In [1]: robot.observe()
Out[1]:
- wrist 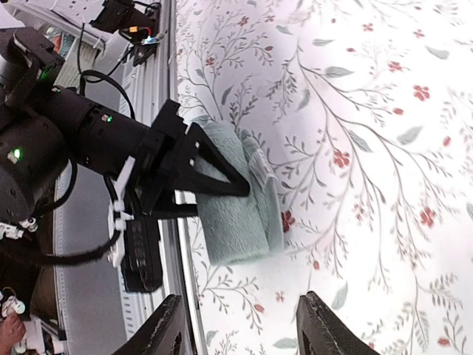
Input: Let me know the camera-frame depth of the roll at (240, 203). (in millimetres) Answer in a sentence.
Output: The camera is separated from the roll at (240, 203) by 211 millimetres.
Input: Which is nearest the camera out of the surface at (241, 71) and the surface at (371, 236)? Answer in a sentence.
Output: From the camera's viewpoint, the closer of the surface at (241, 71) and the surface at (371, 236) is the surface at (371, 236).
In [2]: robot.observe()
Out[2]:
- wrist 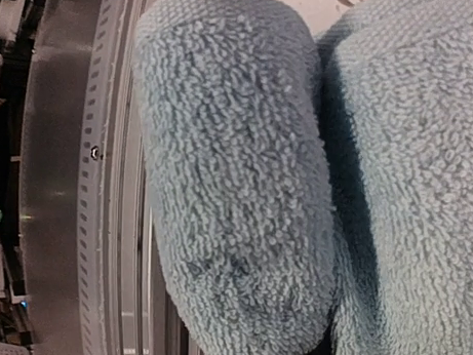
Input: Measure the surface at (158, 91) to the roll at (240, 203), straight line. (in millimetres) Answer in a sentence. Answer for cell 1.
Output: Going straight from the surface at (158, 91) to the roll at (240, 203) covers 279 millimetres.
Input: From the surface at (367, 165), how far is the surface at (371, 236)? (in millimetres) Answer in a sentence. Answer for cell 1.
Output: Measured point to point, the surface at (367, 165) and the surface at (371, 236) are 58 millimetres apart.
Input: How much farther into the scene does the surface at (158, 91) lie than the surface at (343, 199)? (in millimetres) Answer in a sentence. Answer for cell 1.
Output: Along the optical axis, the surface at (158, 91) is offset behind the surface at (343, 199) by 199 millimetres.
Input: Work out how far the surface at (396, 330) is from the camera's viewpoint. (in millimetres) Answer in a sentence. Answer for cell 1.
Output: Seen from the camera, the surface at (396, 330) lies at a depth of 143 millimetres.
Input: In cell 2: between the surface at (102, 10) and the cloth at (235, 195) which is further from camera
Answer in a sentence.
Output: From the camera's viewpoint, the farther of the surface at (102, 10) and the cloth at (235, 195) is the surface at (102, 10).
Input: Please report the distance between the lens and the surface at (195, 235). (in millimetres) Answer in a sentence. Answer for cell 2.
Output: The distance between the camera and the surface at (195, 235) comes out to 71 millimetres.
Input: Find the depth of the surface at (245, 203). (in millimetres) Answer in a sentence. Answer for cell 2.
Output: The distance from the camera to the surface at (245, 203) is 69 millimetres.
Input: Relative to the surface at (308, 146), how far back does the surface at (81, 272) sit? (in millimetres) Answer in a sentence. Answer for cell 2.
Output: The difference in camera distance, the surface at (81, 272) minus the surface at (308, 146), is 195 millimetres.
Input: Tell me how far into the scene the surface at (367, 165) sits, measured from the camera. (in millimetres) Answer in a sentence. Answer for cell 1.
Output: The surface at (367, 165) appears at a camera distance of 188 millimetres.
